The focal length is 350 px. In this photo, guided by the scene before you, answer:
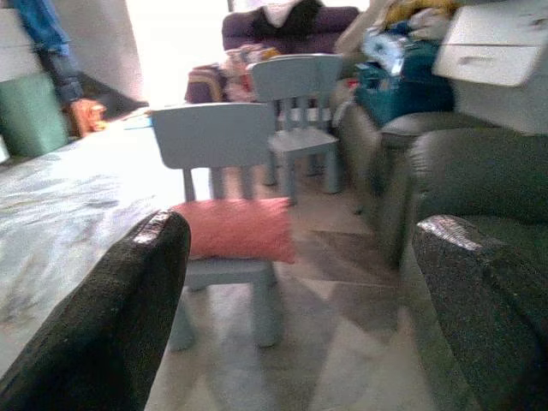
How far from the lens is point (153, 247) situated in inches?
3.04

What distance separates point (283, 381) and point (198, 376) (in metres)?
0.242

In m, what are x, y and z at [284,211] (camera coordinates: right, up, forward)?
(0.032, -0.024, 1.024)

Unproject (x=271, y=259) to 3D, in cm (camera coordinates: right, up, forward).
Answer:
(-0.5, -14.8, 94.0)

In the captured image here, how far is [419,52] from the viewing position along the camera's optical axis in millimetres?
1083

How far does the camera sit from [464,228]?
8.8cm

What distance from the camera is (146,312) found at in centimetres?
7.2

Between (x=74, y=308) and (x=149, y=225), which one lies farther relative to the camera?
(x=149, y=225)

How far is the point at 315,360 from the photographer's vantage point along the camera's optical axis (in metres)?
1.007

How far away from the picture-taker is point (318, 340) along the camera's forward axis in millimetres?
1064

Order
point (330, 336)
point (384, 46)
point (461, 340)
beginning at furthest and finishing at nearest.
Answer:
point (384, 46), point (330, 336), point (461, 340)

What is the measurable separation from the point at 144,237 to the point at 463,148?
0.926 m

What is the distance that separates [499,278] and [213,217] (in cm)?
95.2

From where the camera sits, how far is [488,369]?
0.073 metres

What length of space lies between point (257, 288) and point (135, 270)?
92.3cm

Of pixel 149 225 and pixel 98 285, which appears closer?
pixel 98 285

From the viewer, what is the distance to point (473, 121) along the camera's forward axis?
0.979m

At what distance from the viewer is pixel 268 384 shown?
95.1 centimetres

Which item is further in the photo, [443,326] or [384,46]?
[384,46]

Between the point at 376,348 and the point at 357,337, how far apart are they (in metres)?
0.061

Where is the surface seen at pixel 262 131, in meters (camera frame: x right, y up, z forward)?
(-0.035, 0.218, 1.056)

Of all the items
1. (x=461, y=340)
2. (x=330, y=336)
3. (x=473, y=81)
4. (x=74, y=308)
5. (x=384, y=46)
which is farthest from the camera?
(x=384, y=46)

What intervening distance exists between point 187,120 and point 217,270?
45.3 centimetres
